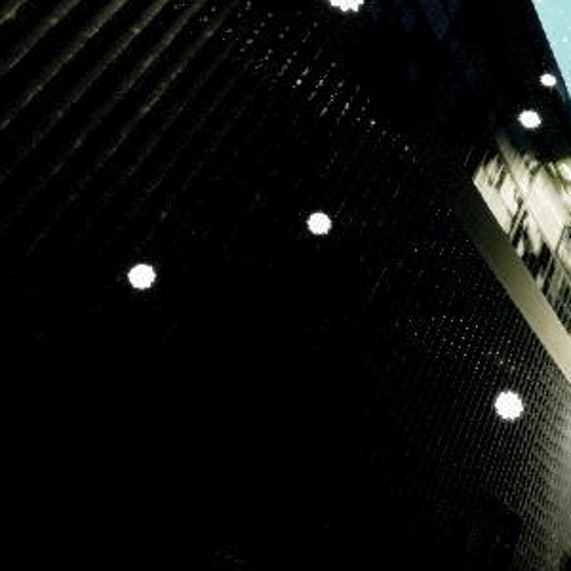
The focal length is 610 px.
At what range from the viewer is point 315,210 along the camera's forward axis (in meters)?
4.78

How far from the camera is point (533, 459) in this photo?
8230 mm

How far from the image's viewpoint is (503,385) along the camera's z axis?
735 cm

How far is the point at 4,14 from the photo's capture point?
3169 mm

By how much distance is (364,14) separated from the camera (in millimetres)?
4746

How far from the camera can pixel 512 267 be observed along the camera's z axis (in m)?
7.11

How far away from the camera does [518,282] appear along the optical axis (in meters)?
7.26

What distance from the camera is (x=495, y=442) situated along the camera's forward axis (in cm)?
740

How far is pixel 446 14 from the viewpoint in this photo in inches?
224

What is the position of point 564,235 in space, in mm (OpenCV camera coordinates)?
(4097, -719, 8352)
